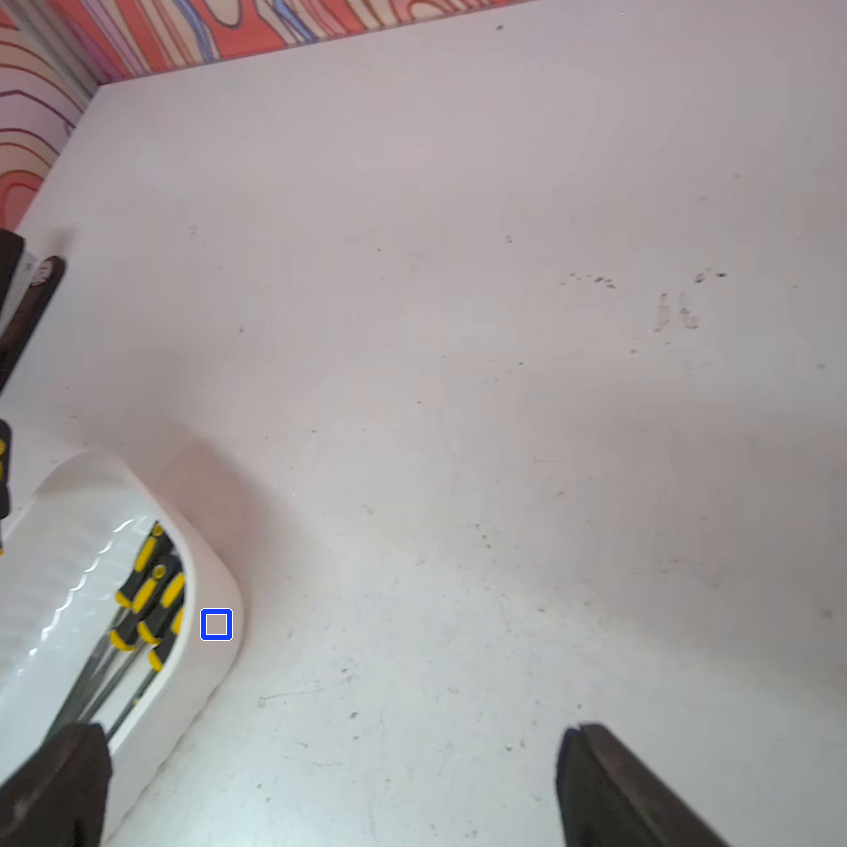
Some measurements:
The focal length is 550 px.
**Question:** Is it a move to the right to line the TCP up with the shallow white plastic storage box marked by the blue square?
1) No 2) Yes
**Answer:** 1) No

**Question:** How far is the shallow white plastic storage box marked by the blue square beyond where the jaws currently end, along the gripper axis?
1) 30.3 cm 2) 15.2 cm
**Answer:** 2) 15.2 cm

